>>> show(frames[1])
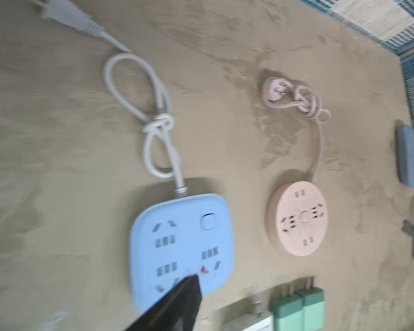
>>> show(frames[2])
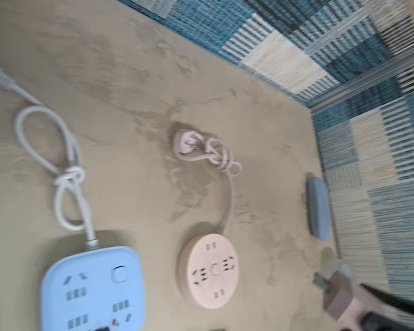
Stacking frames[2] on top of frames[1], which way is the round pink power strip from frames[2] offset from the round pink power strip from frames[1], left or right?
left

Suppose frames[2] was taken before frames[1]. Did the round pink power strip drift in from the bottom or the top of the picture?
the bottom

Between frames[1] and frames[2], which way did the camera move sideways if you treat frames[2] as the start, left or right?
left

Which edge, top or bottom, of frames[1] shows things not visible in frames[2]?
bottom

